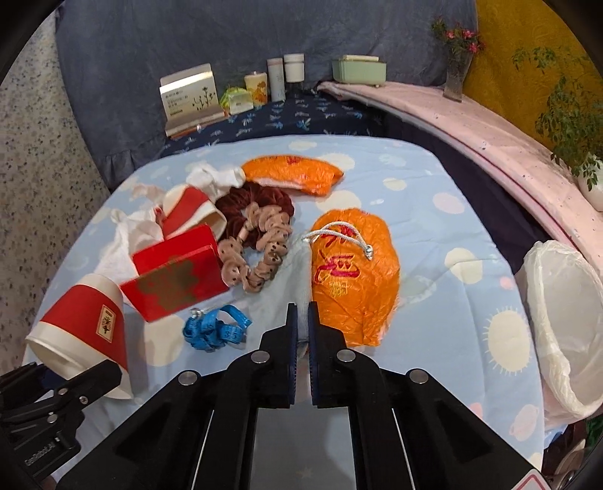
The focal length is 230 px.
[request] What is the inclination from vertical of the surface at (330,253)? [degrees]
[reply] 80
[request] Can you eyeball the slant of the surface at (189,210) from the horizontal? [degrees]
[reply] 24
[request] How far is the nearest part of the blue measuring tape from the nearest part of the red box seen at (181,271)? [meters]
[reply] 0.028
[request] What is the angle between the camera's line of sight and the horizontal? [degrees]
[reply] 47
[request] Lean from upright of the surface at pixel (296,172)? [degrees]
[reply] 69
